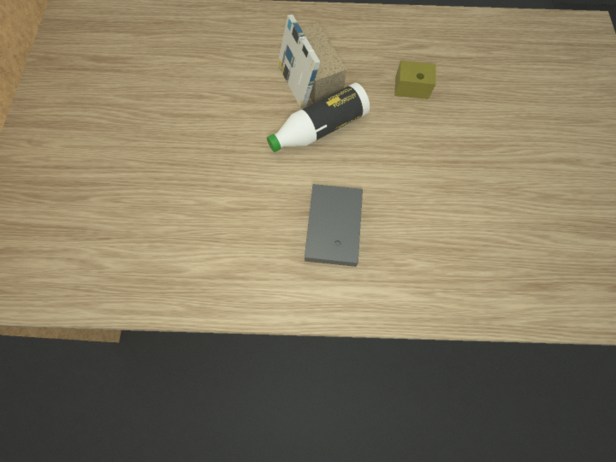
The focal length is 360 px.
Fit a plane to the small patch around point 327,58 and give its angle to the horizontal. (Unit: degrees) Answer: 0
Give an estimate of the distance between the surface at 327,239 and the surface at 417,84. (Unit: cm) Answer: 35.3
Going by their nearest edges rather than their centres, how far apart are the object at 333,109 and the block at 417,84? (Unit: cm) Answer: 8.1
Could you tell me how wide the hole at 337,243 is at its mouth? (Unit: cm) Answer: 1.0
